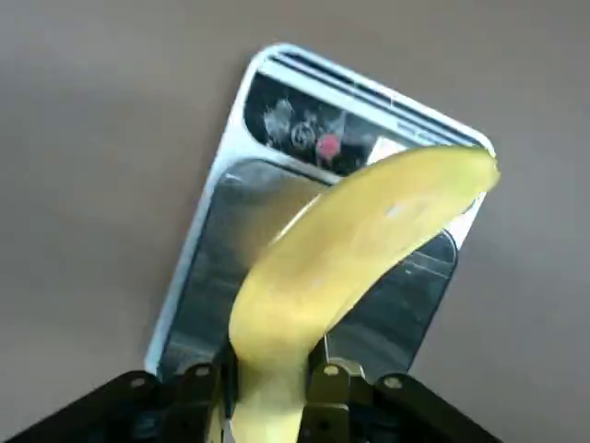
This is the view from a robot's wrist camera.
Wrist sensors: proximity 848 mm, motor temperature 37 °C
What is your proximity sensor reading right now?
My proximity sensor reads 848 mm.
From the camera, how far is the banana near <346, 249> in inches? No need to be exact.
5 in, roughly.
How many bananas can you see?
Just one banana.
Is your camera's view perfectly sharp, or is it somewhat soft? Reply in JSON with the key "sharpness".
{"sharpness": "somewhat soft"}
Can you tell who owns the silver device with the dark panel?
I can't tell who owns it from the photo.
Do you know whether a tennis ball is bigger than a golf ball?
Yes, a tennis ball is bigger than a golf ball.
